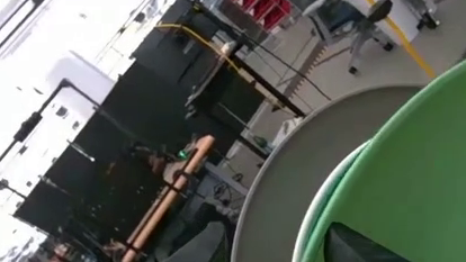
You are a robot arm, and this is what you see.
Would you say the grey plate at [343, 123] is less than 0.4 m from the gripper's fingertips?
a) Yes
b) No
a
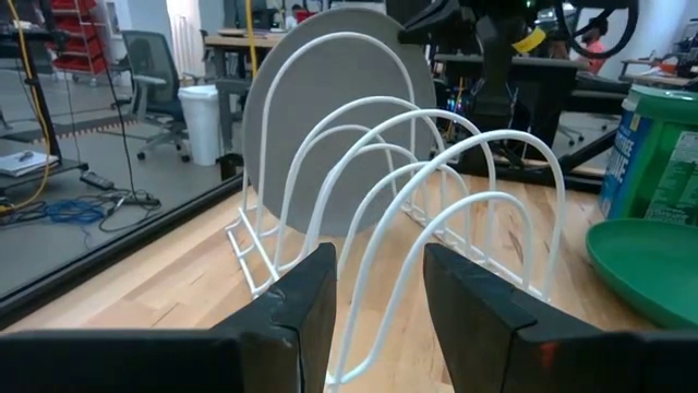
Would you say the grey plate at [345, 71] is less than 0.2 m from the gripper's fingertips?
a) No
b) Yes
a
